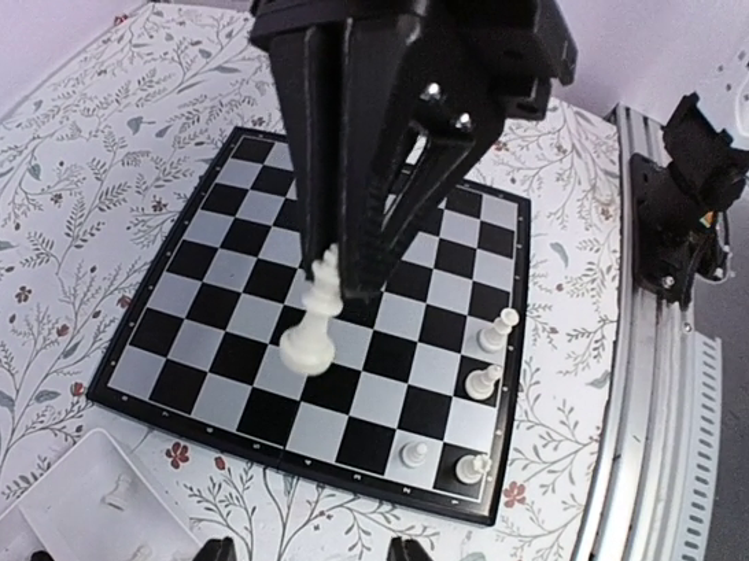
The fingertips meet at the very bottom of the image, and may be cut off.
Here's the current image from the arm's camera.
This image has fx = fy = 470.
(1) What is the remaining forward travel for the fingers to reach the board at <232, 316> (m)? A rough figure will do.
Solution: 0.23 m
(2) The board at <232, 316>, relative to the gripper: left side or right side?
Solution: left
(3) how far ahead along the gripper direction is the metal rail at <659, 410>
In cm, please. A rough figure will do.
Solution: 18 cm
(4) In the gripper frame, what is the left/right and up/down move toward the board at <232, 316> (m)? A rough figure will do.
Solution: 0.06 m left, 0.05 m down
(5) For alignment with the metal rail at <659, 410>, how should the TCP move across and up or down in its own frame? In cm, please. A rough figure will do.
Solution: 28 cm right, 11 cm down
